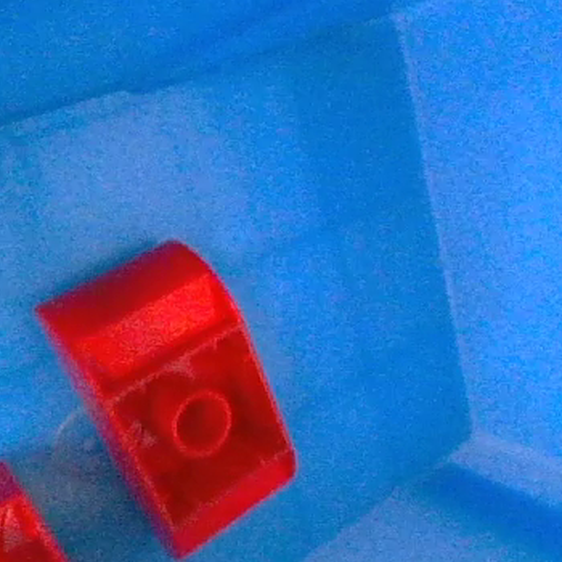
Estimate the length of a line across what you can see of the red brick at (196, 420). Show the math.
True span ≈ 5.6 cm
Opposite edges: (115, 269), (246, 511)
Span in the image = √((246 - 115)² + (511 - 269)²) = 275 px
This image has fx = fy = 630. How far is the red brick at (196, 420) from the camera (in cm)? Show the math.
Distance = focal length · true span / span in the image = 630 · 5.6 / 275 = 12.8 cm
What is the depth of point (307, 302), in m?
0.157
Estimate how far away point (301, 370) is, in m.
0.161
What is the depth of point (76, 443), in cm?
13.2
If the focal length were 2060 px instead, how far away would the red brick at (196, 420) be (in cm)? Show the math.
Distance = focal length · true span / span in the image = 2060 · 5.6 / 275 = 41.9 cm
